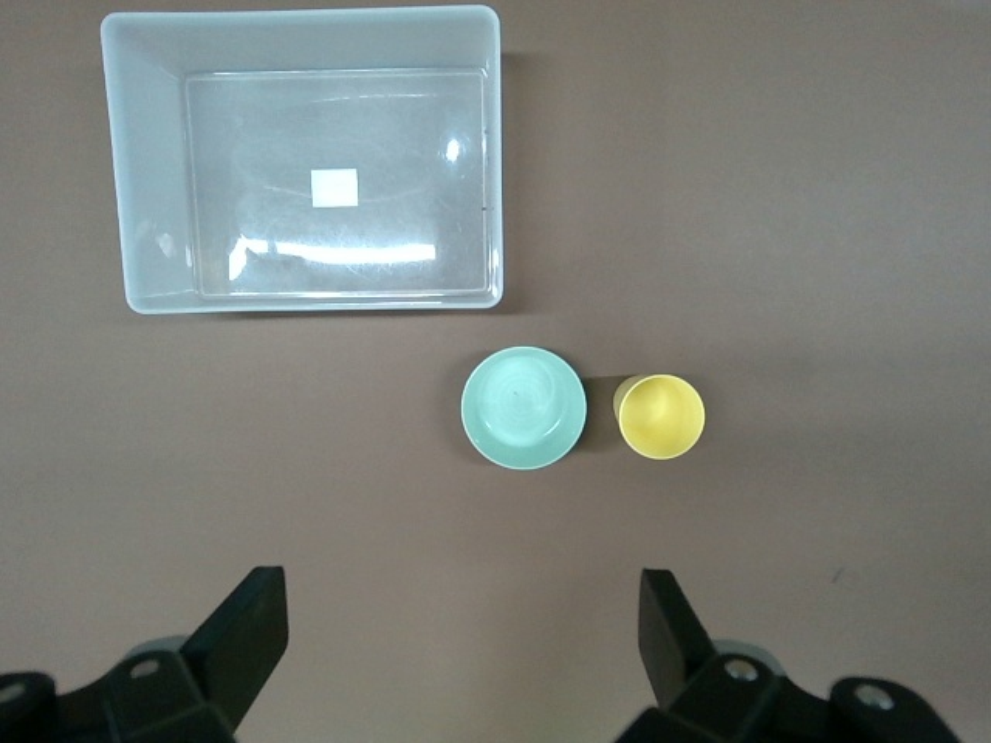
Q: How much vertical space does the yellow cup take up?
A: Roughly 0.072 m.
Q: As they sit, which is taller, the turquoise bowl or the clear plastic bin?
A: The clear plastic bin.
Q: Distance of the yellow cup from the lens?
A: Roughly 0.592 m.
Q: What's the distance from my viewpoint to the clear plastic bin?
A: Roughly 0.585 m.
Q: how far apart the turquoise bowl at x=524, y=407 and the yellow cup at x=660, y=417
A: Roughly 0.136 m.
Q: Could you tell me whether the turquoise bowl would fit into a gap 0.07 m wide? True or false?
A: False.
